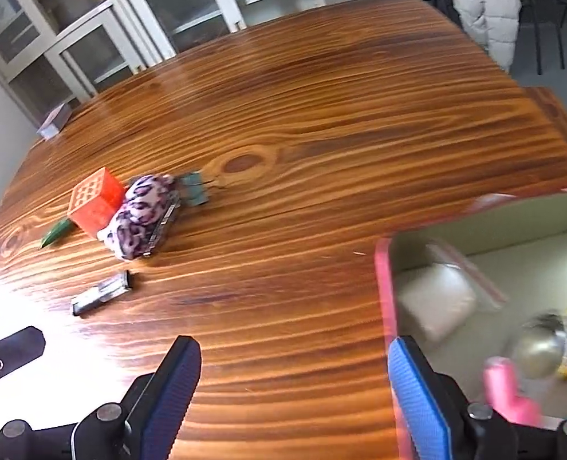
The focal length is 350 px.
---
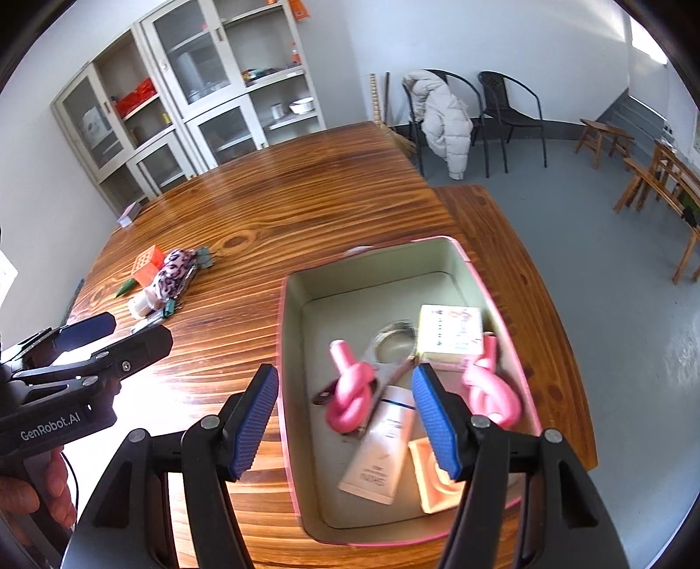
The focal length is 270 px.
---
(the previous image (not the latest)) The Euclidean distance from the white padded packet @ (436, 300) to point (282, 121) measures 28.3 cm.
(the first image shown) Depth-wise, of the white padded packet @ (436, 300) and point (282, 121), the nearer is the white padded packet @ (436, 300).
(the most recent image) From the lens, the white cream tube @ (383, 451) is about 18.6 cm away.
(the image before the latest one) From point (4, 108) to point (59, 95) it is 34.8 cm.
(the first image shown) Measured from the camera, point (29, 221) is 49.5 cm away.
